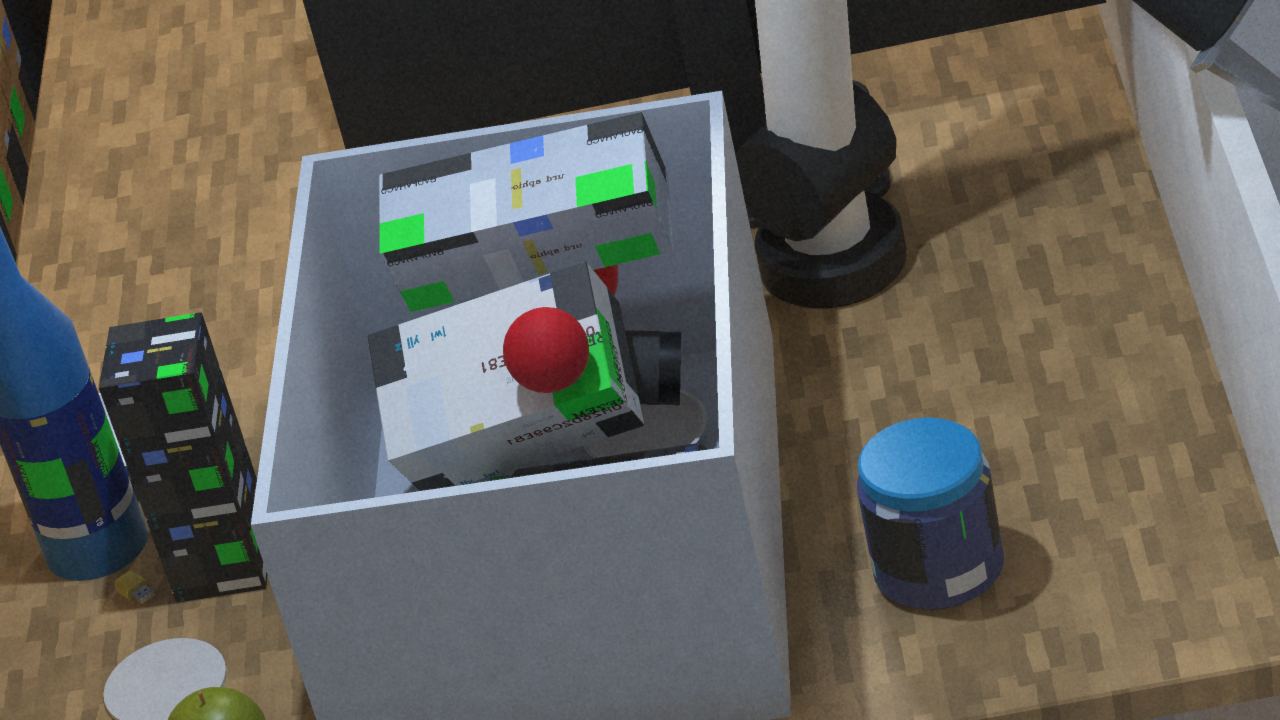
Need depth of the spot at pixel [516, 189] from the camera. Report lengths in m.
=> around 2.32 metres
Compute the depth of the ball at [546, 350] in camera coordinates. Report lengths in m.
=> around 2.22 metres
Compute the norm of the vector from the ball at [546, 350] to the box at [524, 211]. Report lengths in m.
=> around 0.13 metres
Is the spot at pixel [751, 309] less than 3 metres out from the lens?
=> yes
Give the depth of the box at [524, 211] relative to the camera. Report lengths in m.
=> around 2.30 metres
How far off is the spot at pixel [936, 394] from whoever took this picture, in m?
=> around 2.42 metres
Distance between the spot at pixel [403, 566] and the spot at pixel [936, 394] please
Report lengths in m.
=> around 0.48 metres
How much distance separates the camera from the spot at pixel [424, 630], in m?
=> around 2.15 metres
